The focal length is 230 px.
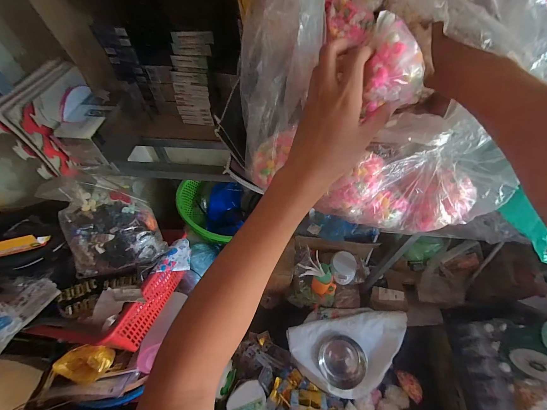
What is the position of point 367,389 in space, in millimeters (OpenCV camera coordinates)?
(408, 795, 1009)

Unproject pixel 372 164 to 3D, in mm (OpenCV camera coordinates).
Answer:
(132, -54, 313)

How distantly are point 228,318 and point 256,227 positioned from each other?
0.317 ft

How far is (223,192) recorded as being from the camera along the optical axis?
122.2cm

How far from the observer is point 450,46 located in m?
0.295

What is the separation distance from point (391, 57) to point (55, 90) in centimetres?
66.9

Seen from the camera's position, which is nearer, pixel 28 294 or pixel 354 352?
pixel 28 294

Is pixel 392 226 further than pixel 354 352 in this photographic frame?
No

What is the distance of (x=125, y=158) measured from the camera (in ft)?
1.997

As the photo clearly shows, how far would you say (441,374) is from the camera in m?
1.153

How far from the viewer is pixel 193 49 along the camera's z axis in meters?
0.632

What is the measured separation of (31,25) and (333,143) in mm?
1135

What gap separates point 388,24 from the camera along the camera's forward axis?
252mm

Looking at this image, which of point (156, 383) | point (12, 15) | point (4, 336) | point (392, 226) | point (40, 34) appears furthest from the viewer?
point (40, 34)

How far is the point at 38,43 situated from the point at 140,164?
0.616 metres

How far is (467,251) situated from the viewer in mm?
1242

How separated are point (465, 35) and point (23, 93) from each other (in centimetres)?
73.6

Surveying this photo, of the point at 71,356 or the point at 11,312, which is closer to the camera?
the point at 11,312

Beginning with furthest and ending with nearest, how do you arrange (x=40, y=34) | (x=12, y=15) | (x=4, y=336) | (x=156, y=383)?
(x=40, y=34)
(x=12, y=15)
(x=4, y=336)
(x=156, y=383)

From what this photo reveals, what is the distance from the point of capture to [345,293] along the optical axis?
120.5cm

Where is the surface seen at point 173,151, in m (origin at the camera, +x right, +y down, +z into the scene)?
(-0.481, -0.260, 1.130)

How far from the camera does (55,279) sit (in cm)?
68.3

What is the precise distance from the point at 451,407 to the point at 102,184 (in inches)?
65.09
